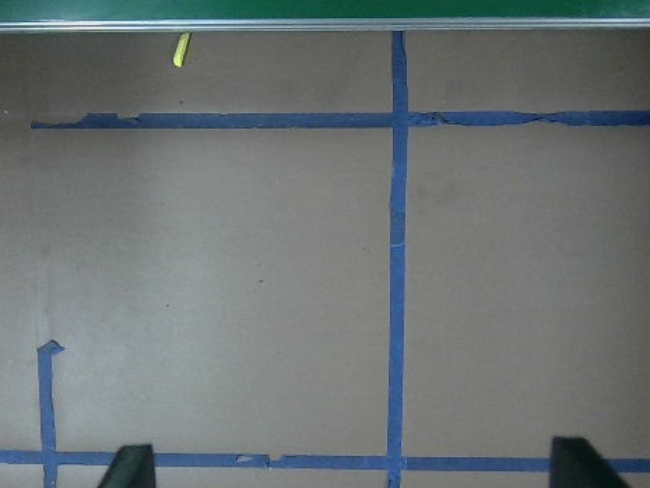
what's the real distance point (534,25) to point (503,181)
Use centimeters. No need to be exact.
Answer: Estimated: 11 cm.
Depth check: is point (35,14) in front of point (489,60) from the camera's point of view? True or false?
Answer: true
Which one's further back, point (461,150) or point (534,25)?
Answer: It's point (461,150).
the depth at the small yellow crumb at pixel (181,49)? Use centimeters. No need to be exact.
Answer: 42 cm or so.
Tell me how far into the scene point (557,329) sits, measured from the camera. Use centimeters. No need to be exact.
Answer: It's about 46 cm away.
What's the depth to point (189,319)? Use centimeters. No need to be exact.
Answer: 45 cm or so.
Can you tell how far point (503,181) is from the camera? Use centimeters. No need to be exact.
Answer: Its depth is about 44 cm.
